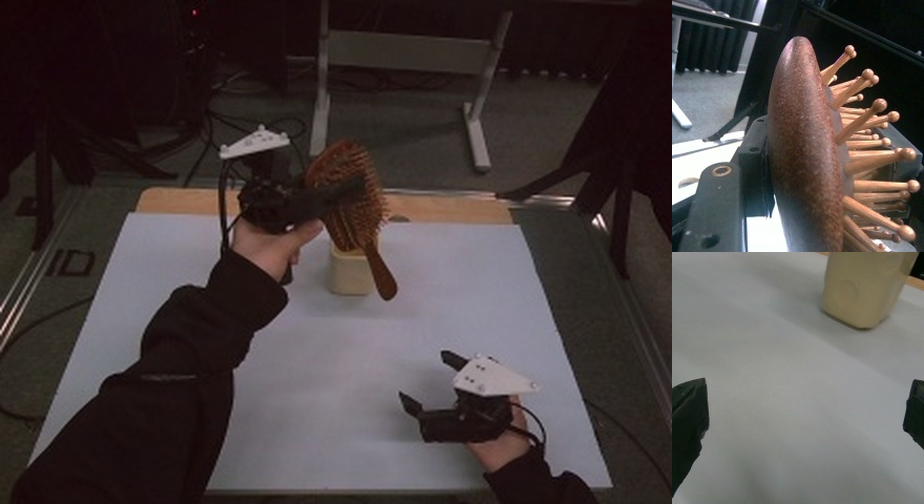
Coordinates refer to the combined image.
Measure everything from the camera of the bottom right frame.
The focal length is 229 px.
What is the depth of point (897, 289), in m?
0.263
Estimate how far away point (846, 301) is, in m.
0.271
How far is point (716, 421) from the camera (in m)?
0.193
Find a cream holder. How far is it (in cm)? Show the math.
Position in the image: (864, 286)
Edges: (823, 290), (901, 290)
Span in pixels = 901 - 823 = 78 px
Real span ≈ 9.2 cm
Distance = focal length · real span / span in pixels = 229 · 9.2 / 78 = 27.0 cm
